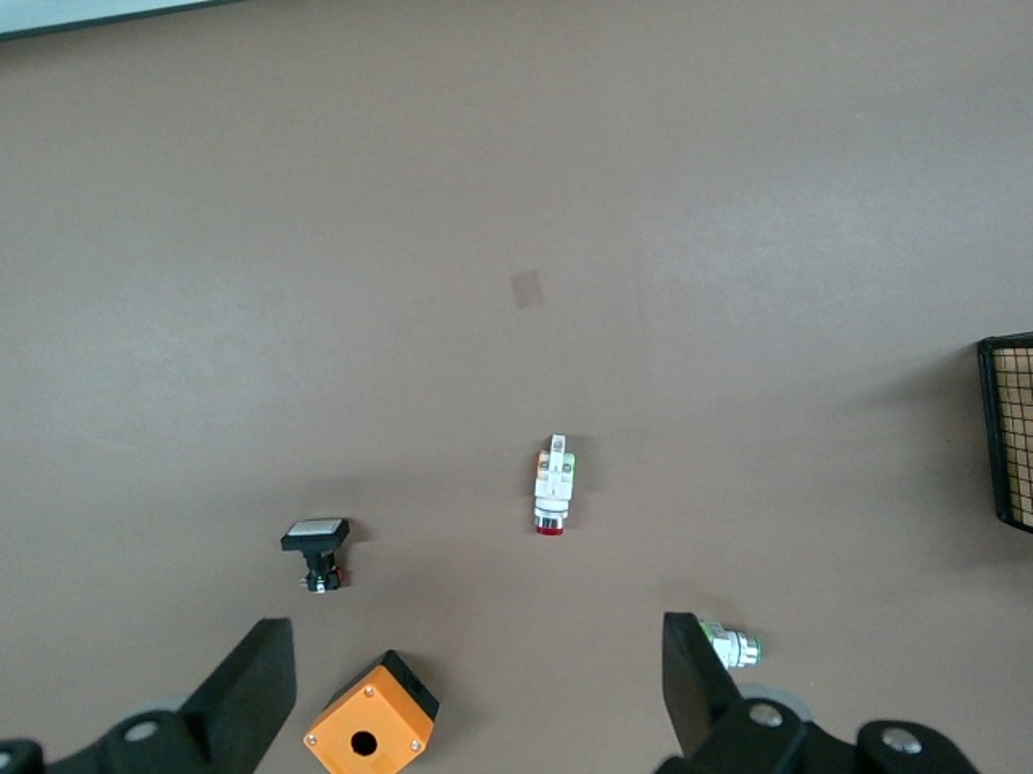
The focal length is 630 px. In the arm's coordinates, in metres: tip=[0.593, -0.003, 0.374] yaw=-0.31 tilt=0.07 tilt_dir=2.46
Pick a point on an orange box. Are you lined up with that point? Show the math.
Orange box: pixel (375, 726)
Spot straight below the gripper: (539, 437)
Gap right in the picture: about -0.133 m
Gap up in the picture: about -0.220 m
Picture right, in the arm's axes = (cos(yaw), sin(yaw)) = (cos(-0.31), sin(-0.31)) = (0.952, -0.305)
Picture up, in the arm's axes = (-sin(yaw), cos(yaw)) = (0.305, 0.952)
Move = gap right * picture right + gap up * picture up = -0.133 * (0.952, -0.305) + (-0.220) * (0.305, 0.952) = (-0.194, -0.169) m
Target = tip + move = (0.593, -0.003) + (-0.194, -0.169) = (0.399, -0.172) m
Distance to move = sqrt((-0.194)^2 + (-0.169)^2) = 0.257 m
Lined up (within 0.02 m)? 0.257 >= 0.02, so no
